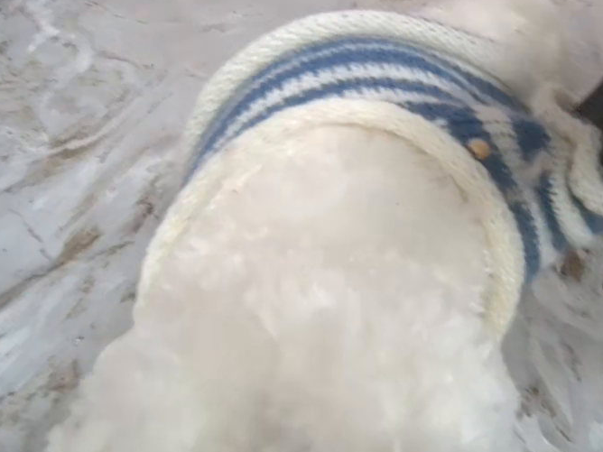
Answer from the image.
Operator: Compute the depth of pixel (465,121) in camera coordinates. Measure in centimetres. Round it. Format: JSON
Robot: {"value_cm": 15}
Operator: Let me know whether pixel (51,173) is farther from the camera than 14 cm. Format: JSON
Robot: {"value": true}
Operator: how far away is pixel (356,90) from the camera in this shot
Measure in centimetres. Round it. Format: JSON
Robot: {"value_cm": 15}
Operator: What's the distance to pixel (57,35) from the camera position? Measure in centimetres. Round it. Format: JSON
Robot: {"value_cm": 42}
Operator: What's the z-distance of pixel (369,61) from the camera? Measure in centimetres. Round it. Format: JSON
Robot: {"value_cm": 16}
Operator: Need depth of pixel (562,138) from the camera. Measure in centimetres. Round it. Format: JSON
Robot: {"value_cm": 15}
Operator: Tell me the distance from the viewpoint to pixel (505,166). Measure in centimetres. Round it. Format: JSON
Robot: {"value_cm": 14}
